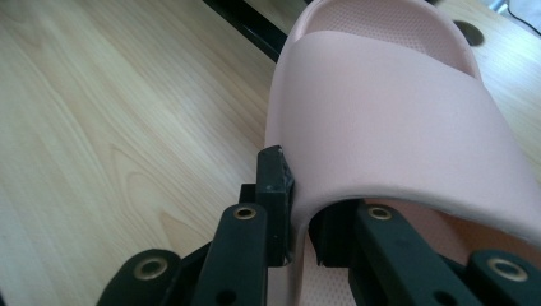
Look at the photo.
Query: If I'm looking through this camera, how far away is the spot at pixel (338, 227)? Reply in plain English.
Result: I'd estimate 7.7 cm.
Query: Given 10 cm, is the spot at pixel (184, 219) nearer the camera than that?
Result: no
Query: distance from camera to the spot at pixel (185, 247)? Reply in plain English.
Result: Roughly 19.6 cm from the viewpoint.
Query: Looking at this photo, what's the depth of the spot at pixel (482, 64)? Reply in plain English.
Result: Roughly 33.0 cm from the viewpoint.
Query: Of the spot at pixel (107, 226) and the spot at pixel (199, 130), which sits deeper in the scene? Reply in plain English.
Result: The spot at pixel (199, 130), I'd say.
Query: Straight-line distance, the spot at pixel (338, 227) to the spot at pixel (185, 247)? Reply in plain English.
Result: roughly 15.0 cm
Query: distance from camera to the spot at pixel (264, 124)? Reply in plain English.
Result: Its depth is about 25.3 cm.
